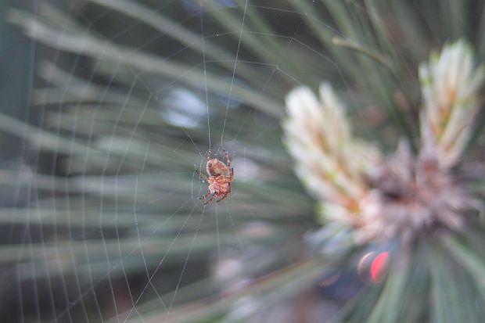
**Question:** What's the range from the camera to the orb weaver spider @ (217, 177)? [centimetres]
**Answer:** About 18.1cm from the camera.

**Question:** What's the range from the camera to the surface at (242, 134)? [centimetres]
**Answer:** About 15.7cm from the camera.

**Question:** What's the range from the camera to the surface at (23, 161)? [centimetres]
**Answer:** About 19.8cm from the camera.

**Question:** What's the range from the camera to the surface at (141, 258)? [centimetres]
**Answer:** About 16.2cm from the camera.

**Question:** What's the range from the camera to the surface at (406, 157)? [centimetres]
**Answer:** About 13.3cm from the camera.

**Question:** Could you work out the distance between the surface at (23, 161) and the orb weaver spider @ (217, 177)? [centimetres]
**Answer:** About 5.3cm apart.

